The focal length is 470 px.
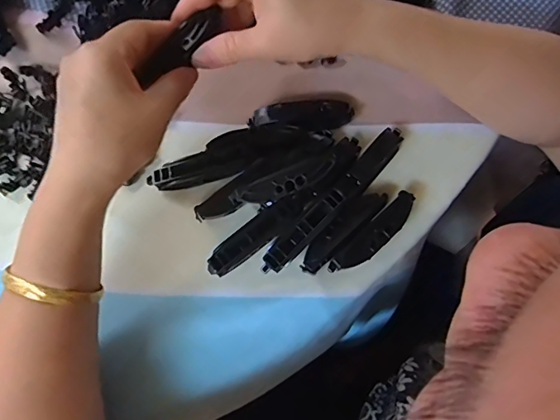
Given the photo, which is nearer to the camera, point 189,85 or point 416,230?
point 189,85

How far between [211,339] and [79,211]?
13.1 centimetres

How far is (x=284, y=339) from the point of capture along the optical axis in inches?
13.40

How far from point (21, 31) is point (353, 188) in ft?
1.051

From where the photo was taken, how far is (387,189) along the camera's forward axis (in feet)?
1.165

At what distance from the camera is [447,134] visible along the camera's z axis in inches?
14.33

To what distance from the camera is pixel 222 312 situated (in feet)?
1.119

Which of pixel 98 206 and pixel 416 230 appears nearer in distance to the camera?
pixel 98 206

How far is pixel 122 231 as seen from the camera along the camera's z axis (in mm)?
361

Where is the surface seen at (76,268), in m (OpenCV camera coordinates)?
(-0.114, 0.033, 0.271)

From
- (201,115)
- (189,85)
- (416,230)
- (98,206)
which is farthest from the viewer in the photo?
(201,115)

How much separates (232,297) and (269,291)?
0.027m

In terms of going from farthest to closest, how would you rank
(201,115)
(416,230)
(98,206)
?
(201,115)
(416,230)
(98,206)

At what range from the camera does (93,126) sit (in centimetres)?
25.9

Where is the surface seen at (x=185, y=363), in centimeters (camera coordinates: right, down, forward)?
(-6.5, 10.6, 33.2)

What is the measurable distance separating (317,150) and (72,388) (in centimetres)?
22.5

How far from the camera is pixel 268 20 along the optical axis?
0.972 ft

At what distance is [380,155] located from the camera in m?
0.351

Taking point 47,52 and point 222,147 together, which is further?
point 47,52

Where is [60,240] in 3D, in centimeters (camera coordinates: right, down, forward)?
(-11.8, 1.6, 26.2)

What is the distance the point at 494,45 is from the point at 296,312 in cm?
22.9

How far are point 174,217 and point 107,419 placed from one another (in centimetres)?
14.5

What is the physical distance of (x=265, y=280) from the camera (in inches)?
13.54
